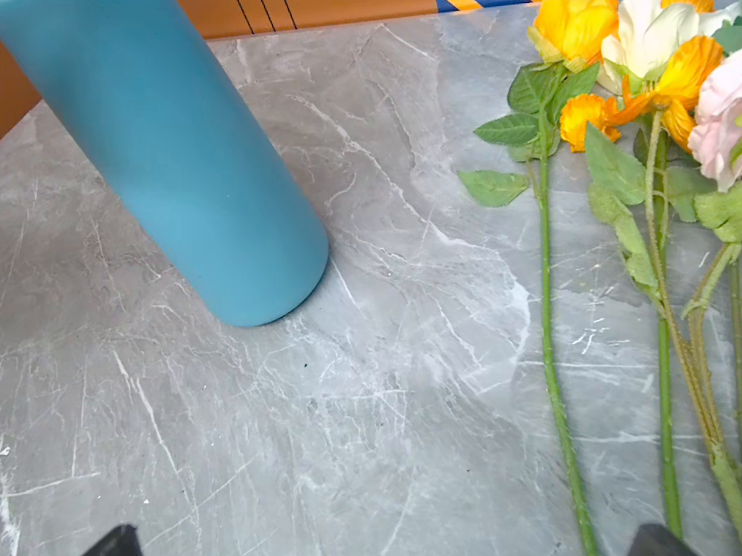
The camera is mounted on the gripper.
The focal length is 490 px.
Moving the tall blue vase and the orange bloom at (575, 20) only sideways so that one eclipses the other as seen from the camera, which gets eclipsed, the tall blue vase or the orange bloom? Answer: The orange bloom
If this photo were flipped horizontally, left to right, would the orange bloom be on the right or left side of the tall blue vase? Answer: Left
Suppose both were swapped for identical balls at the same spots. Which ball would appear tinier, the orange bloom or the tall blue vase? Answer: The orange bloom
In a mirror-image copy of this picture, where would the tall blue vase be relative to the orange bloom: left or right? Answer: Right
